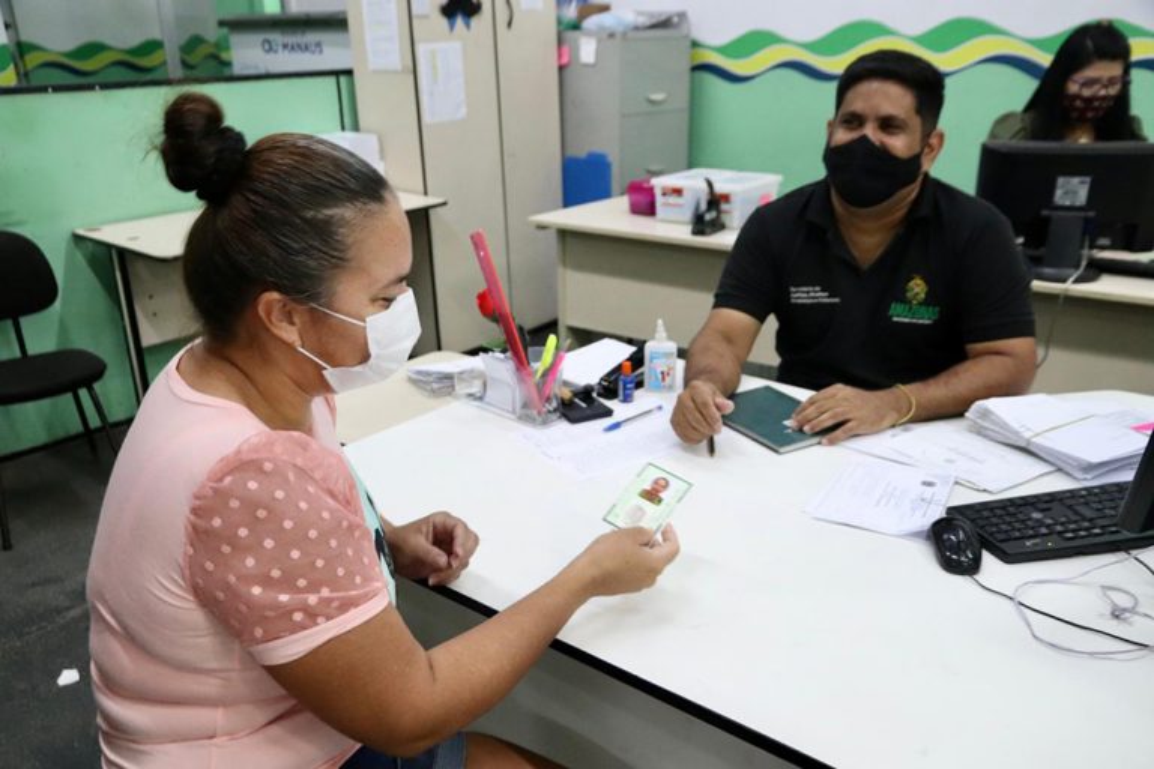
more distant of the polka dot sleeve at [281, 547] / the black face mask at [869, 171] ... The black face mask
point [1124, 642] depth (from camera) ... 1.17 meters
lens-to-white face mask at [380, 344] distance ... 1.17 meters
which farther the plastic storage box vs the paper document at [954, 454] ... The plastic storage box
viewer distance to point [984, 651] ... 1.16 meters
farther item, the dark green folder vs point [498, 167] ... Point [498, 167]
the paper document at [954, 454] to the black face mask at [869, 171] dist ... 0.45 meters
